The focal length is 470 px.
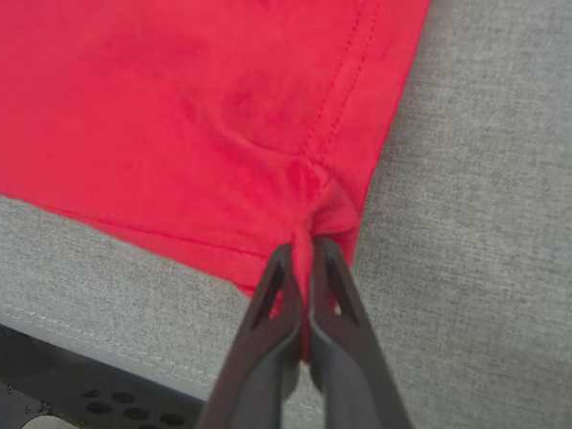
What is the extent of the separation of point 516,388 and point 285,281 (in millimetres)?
74

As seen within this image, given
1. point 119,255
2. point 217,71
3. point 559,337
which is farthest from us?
point 119,255

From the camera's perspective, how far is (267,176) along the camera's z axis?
14.0cm

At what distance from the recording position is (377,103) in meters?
0.133

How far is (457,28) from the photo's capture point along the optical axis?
0.135 m

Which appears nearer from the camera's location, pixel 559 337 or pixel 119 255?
pixel 559 337

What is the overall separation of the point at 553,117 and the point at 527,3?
0.034 meters

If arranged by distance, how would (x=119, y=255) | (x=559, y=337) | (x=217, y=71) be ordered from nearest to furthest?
(x=559, y=337), (x=217, y=71), (x=119, y=255)

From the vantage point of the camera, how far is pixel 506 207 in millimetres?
127

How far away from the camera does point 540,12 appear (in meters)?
0.129

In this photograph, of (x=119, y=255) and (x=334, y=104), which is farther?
(x=119, y=255)

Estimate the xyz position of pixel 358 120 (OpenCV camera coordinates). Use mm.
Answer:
(21, -27, 134)

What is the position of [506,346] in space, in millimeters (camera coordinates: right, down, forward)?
(59, 35, 124)

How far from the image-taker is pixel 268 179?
0.460ft

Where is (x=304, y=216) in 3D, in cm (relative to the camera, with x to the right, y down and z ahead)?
(0.5, 0.0, 12.9)

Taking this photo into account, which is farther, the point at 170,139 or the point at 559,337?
the point at 170,139

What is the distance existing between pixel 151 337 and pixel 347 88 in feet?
0.343

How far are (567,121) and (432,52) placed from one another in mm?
42

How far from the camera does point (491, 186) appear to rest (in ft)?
0.423

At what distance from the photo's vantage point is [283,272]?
0.095 m

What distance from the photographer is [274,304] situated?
90 millimetres

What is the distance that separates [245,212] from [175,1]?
0.243 ft
